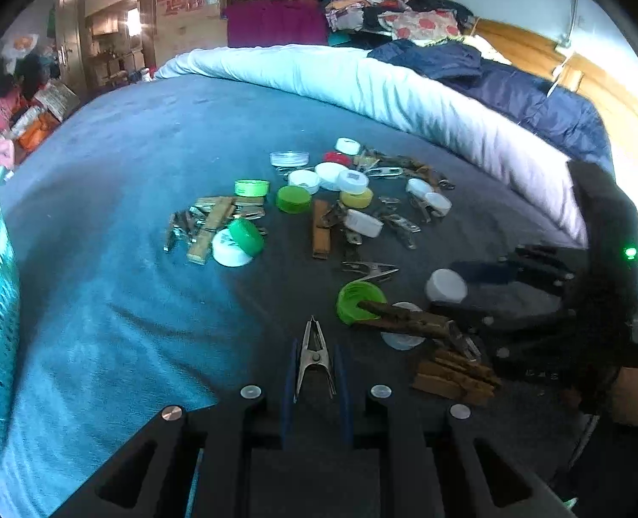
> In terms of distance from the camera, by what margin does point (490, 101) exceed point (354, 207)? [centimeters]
17.2
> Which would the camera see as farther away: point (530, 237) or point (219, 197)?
point (530, 237)
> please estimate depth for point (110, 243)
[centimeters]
17.2
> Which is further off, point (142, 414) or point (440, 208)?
point (440, 208)
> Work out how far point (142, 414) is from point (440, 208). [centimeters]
29.7
